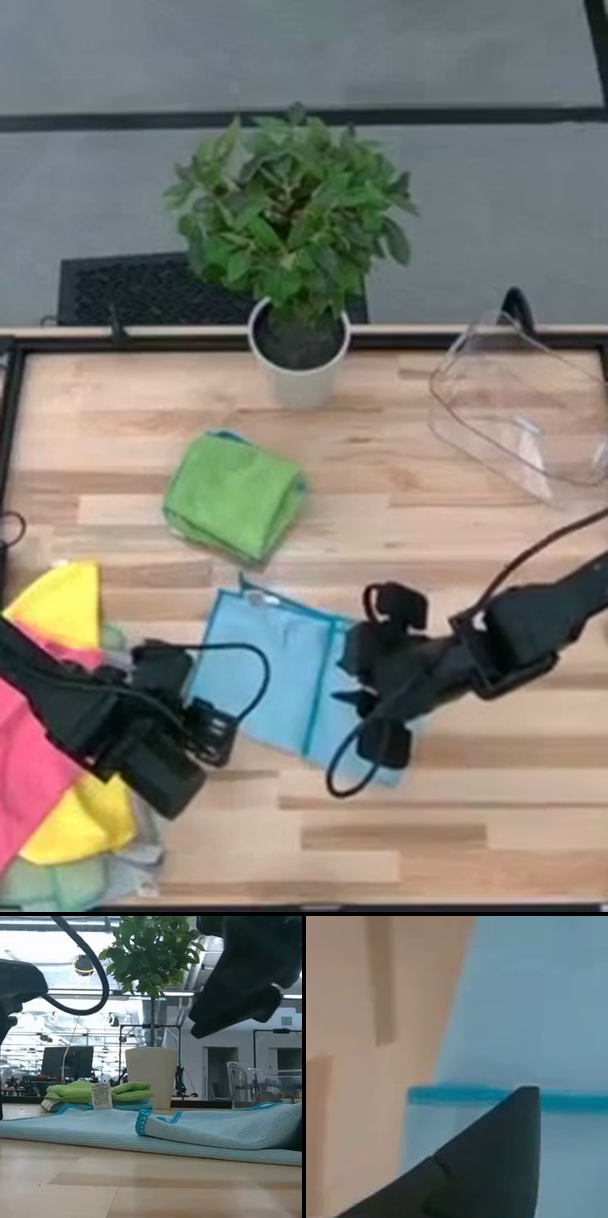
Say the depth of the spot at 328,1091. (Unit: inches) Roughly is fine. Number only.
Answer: 9
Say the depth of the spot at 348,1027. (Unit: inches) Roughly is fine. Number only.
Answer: 10
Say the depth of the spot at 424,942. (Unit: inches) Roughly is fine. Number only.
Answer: 10
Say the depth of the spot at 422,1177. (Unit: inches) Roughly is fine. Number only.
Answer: 3
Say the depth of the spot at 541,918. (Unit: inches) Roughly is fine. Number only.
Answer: 9
